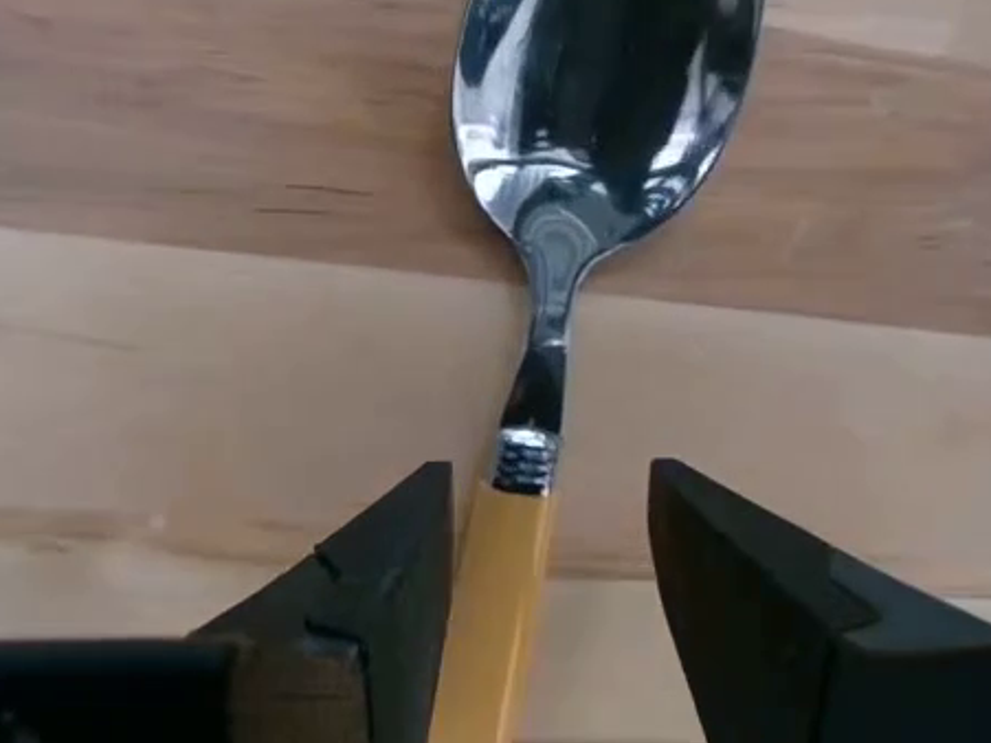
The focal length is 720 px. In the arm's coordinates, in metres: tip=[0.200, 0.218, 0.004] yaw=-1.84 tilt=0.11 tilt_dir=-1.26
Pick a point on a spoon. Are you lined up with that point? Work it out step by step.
Spoon: at (603, 60)
Going straight down, the gripper lands at: (549, 458)
Gap right in the picture ≈ 0.007 m
Gap up in the picture ≈ 0.061 m
Picture right, in the arm's axes = (cos(yaw), sin(yaw)) = (cos(-1.84), sin(-1.84)) = (-0.266, -0.964)
Picture up, in the arm's axes = (-sin(yaw), cos(yaw)) = (0.964, -0.266)
Move = gap right * picture right + gap up * picture up = 0.007 * (-0.266, -0.964) + 0.061 * (0.964, -0.266) = (0.057, -0.023) m
New position = tip + move = (0.200, 0.218) + (0.057, -0.023) = (0.257, 0.195) m
Length of the move = sqrt(0.057^2 + (-0.023)^2) = 0.061 m
Lined up (within 0.02 m)? 0.061 >= 0.02, so no
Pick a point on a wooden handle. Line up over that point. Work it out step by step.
Wooden handle: at (495, 599)
Going straight down, the gripper lands at: (549, 458)
Gap right in the picture ≈ -0.009 m
Gap up in the picture ≈ -0.025 m
Picture right, in the arm's axes = (cos(yaw), sin(yaw)) = (cos(-1.84), sin(-1.84)) = (-0.266, -0.964)
Picture up, in the arm's axes = (-sin(yaw), cos(yaw)) = (0.964, -0.266)
Move = gap right * picture right + gap up * picture up = -0.009 * (-0.266, -0.964) + (-0.025) * (0.964, -0.266) = (-0.022, 0.015) m
New position = tip + move = (0.200, 0.218) + (-0.022, 0.015) = (0.178, 0.233) m
Length of the move = sqrt((-0.022)^2 + 0.015^2) = 0.027 m
Lined up to begin with (within 0.02 m)? 0.027 >= 0.02, so no
